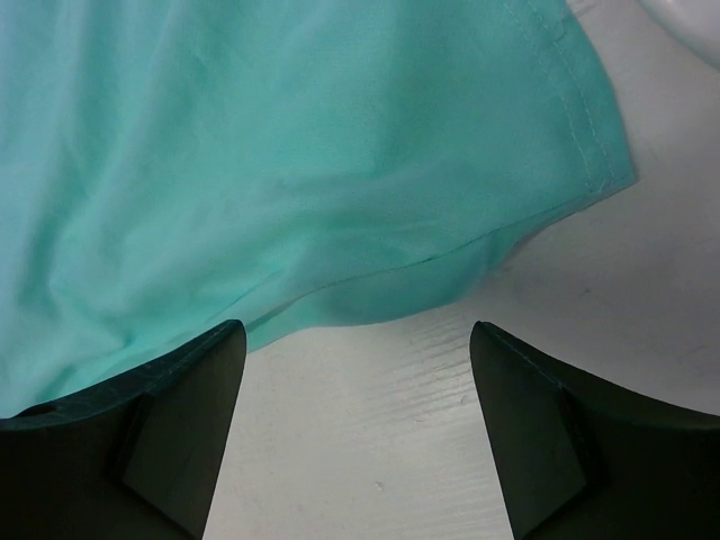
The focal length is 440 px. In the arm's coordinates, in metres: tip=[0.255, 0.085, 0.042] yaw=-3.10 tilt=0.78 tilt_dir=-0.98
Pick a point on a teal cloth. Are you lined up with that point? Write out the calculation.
Teal cloth: at (281, 165)
Where the gripper would land if it went straight down: (397, 293)
Gap right in the image ~ -0.057 m
Gap up in the image ~ 0.052 m
Image right, in the arm's axes = (cos(yaw), sin(yaw)) = (cos(-3.10), sin(-3.10)) = (-0.999, -0.042)
Image up, in the arm's axes = (-sin(yaw), cos(yaw)) = (0.042, -0.999)
Move = gap right * image right + gap up * image up = -0.057 * (-0.999, -0.042) + 0.052 * (0.042, -0.999) = (0.059, -0.050) m
Target = tip + move = (0.255, 0.085) + (0.059, -0.050) = (0.314, 0.035) m
Length of the move = sqrt(0.059**2 + (-0.050)**2) = 0.077 m
Lined up (within 0.02 m)? 0.077 >= 0.02, so no
